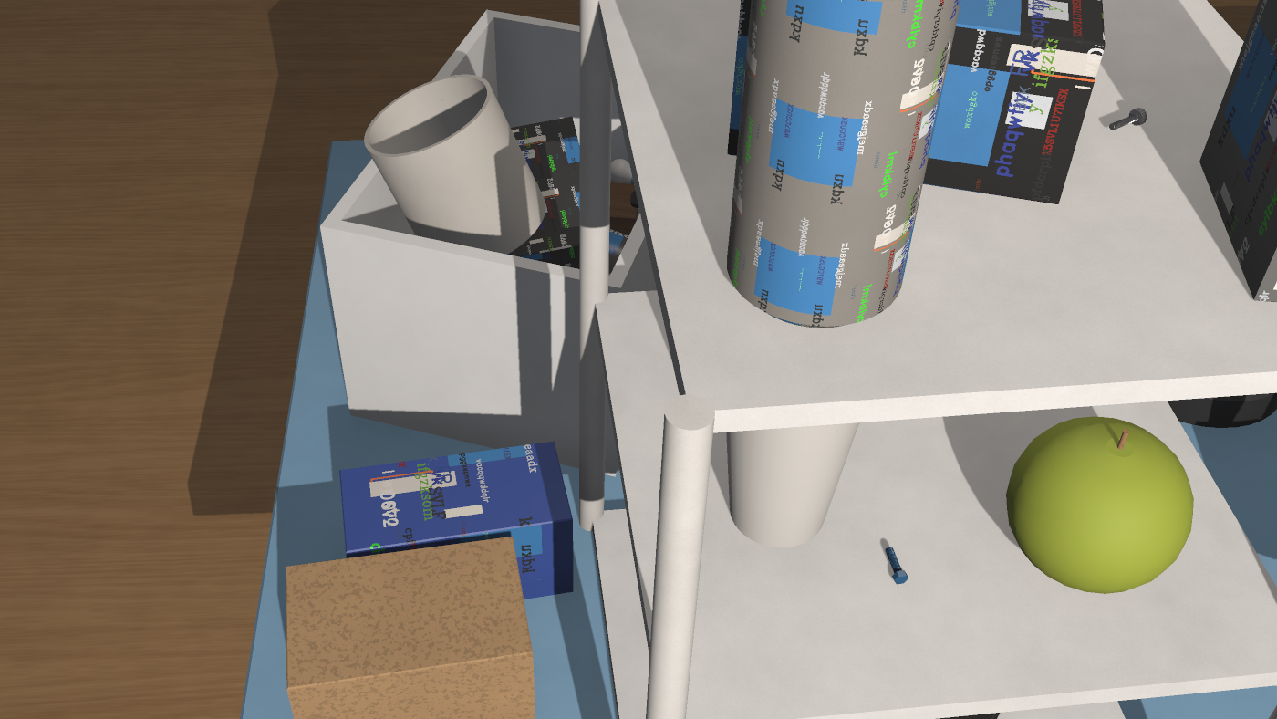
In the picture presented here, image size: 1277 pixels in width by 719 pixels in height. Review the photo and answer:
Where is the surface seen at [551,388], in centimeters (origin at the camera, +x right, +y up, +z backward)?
(-5.8, -1.9, -90.5)

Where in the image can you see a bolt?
[1133,119]

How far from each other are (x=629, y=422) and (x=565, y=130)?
0.371 m

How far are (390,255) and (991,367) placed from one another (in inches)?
19.46

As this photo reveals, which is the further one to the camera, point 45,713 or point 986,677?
point 45,713

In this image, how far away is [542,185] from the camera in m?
0.983

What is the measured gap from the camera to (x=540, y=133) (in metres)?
1.011

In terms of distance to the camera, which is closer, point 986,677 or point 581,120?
point 986,677

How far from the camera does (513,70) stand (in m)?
1.100

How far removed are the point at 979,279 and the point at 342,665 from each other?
42.0 cm

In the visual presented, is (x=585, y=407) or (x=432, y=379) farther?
(x=432, y=379)

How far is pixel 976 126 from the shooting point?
51.9cm

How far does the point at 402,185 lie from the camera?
88.2 centimetres

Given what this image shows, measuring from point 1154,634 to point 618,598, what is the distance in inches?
13.56

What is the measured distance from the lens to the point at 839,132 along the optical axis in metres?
0.414

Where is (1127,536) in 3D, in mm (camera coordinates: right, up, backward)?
(210, -76, -583)

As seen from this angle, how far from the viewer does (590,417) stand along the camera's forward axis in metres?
0.836

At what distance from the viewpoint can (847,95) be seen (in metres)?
0.405
